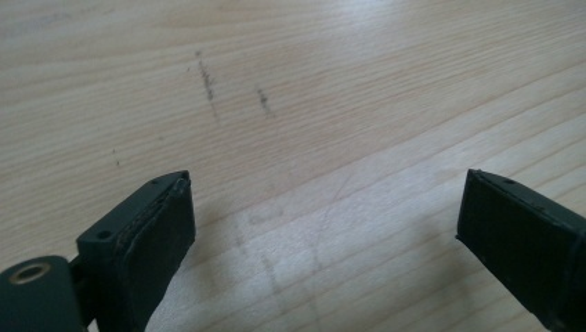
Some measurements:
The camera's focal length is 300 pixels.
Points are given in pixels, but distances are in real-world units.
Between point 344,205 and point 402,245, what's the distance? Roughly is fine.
~24 mm
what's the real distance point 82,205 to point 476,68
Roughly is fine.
About 174 mm apart.
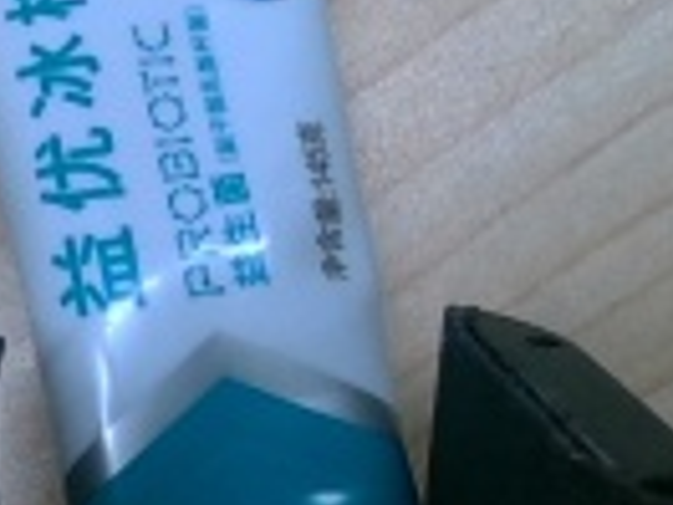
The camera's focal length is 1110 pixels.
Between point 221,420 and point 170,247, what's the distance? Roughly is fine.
~15 mm
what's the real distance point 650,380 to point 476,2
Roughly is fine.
About 45 mm apart.
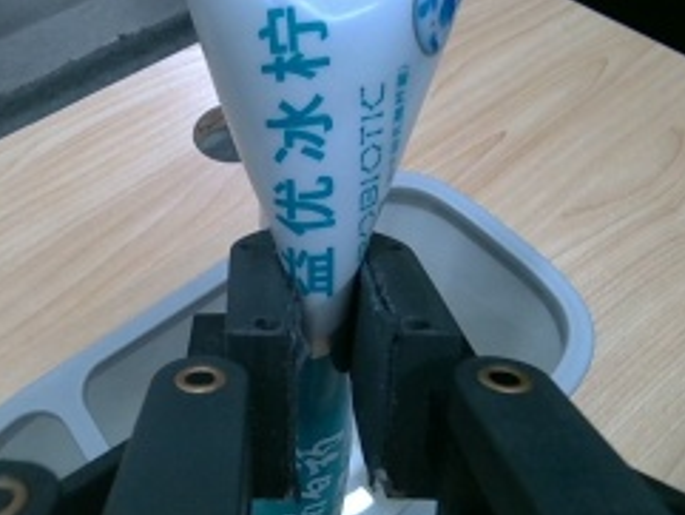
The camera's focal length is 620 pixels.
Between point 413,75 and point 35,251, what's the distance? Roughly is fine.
~272 mm
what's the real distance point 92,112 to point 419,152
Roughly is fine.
About 192 mm apart.
